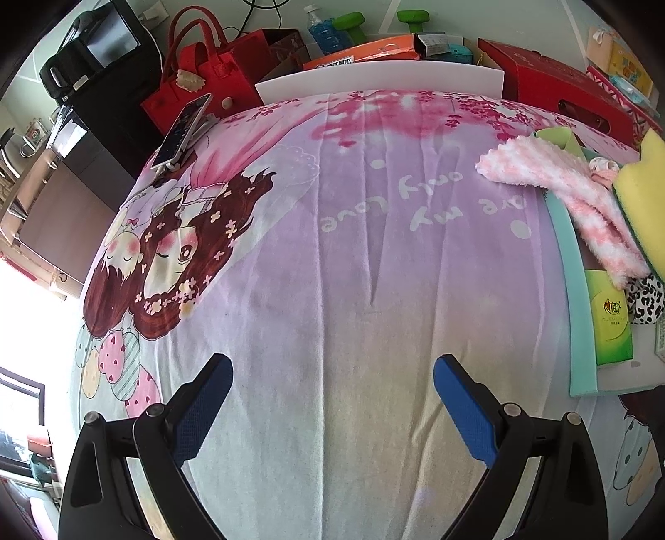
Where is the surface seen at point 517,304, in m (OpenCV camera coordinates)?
(0.119, 0.012, 0.132)

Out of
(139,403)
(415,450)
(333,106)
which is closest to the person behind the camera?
(415,450)

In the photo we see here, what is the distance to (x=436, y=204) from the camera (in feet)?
0.583

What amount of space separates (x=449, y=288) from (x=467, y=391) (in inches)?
3.28

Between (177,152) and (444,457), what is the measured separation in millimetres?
471

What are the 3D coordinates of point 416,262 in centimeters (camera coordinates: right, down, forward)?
(5.6, -1.5, 16.2)

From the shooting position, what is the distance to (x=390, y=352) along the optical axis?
0.466 feet

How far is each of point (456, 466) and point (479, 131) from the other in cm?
29.9

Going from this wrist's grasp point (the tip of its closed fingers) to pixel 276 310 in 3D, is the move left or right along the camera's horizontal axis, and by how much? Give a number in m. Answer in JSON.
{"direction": "left", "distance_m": 0.037}

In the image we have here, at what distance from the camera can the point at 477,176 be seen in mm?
180

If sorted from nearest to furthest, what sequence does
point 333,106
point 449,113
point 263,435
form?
point 263,435 → point 449,113 → point 333,106

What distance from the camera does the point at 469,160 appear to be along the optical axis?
19.0 cm

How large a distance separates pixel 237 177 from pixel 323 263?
164 mm

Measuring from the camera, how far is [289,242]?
7.58 inches

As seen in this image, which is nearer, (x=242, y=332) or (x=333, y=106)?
(x=242, y=332)

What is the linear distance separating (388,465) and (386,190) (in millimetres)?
195

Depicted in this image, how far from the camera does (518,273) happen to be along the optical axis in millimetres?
139

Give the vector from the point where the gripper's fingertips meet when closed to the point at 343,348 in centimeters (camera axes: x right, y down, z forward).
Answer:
(0.7, 0.3, 2.0)

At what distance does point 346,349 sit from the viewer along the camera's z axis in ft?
0.489

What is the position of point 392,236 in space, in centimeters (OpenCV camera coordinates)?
(4.3, -3.5, 17.5)

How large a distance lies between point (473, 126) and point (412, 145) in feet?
0.288

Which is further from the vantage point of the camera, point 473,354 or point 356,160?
point 356,160

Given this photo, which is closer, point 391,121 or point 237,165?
point 391,121

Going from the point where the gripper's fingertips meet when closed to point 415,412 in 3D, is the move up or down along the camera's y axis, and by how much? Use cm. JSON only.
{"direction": "down", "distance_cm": 3.5}

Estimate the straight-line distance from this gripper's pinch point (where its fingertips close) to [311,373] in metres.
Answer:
0.027

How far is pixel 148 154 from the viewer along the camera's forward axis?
458mm

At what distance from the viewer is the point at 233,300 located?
0.183 metres
